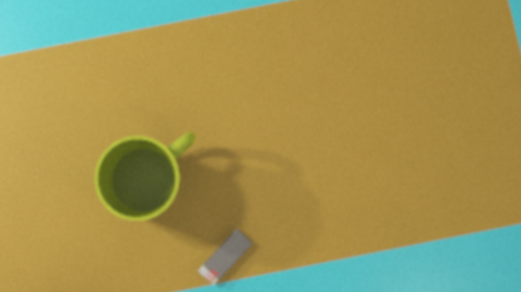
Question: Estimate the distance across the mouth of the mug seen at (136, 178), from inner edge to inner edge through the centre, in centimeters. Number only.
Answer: 7

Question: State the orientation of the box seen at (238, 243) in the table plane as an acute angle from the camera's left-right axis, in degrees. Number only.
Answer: 47

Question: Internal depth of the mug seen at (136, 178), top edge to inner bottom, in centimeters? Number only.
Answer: 9

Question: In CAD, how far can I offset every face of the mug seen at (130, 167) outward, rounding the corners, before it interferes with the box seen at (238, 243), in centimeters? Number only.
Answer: 7

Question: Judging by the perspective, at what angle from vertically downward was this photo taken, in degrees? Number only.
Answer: 6

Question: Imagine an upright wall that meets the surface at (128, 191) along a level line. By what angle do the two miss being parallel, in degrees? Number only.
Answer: 90

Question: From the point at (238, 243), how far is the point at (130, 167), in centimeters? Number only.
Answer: 13

